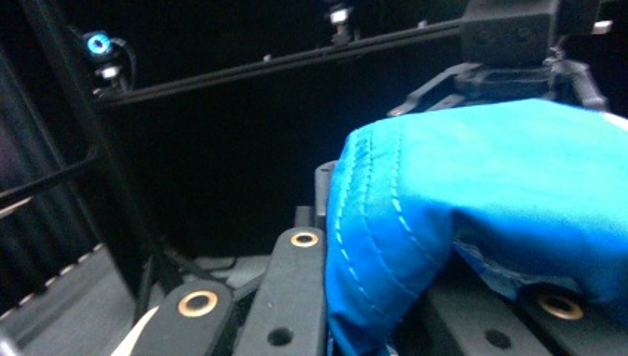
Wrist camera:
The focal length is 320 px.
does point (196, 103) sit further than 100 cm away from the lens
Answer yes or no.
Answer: Yes
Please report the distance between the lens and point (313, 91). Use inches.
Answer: 46 in.
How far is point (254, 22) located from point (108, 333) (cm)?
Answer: Approximately 148 cm.
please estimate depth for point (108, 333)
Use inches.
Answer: The depth is 57 in.
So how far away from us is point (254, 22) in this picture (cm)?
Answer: Estimated at 112 cm.
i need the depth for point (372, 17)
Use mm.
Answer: It's roughly 983 mm from the lens.
